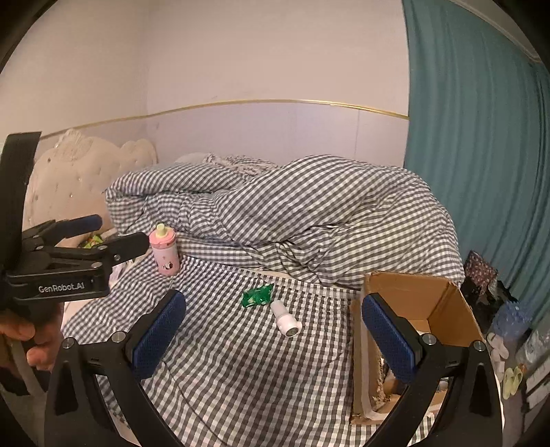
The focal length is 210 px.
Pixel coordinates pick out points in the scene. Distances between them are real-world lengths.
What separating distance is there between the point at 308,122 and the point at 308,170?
2.744ft

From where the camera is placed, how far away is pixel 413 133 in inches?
40.67

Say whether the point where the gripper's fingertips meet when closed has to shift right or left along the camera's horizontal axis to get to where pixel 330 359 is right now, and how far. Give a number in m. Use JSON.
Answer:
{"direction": "right", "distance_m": 0.112}

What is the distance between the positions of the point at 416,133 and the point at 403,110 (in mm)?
172

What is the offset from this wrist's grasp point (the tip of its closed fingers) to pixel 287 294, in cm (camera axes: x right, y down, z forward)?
(3.3, 13.1, 41.2)

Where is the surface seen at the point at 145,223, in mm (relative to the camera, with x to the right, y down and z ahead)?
(-478, -28, 681)

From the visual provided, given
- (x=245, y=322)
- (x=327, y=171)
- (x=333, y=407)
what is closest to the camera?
(x=333, y=407)

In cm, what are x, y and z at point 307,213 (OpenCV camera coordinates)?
(8.3, -4.4, 53.3)

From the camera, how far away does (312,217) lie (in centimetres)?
53.1

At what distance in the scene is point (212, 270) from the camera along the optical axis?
2.050 ft

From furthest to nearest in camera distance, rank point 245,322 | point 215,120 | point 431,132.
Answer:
point 215,120 → point 431,132 → point 245,322

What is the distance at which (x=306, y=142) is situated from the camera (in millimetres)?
1243

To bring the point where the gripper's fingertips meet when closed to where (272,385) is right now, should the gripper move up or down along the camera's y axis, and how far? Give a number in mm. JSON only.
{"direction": "down", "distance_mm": 251}

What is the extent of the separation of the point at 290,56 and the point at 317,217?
1167 mm

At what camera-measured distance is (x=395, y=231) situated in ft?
1.597

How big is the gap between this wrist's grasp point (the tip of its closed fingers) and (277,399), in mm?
310

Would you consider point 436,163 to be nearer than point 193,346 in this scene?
No

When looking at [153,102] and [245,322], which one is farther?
[153,102]

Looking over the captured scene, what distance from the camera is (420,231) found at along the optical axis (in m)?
0.484

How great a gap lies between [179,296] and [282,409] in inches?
12.92

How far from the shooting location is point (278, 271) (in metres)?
0.629

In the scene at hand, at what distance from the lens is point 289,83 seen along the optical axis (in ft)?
3.605

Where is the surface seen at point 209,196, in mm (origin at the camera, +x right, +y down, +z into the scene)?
(-219, -117, 688)

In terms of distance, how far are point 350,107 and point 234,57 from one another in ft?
2.820

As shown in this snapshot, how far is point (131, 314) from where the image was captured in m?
0.427

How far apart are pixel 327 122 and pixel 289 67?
0.443 meters

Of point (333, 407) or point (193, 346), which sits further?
point (193, 346)
